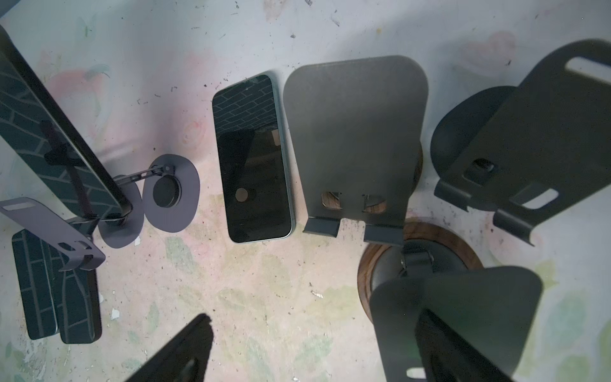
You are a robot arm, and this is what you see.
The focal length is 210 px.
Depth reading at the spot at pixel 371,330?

~18.5 centimetres

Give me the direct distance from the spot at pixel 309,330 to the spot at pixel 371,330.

~5.6 centimetres

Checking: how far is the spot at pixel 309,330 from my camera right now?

~20.0 centimetres

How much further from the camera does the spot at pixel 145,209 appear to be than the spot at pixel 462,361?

~19.3 centimetres

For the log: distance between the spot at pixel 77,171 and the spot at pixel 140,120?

~13.8 centimetres

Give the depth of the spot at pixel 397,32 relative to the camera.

~18.4 centimetres

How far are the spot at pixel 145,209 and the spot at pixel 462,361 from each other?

~31.4 centimetres

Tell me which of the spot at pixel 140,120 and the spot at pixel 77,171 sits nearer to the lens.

the spot at pixel 77,171

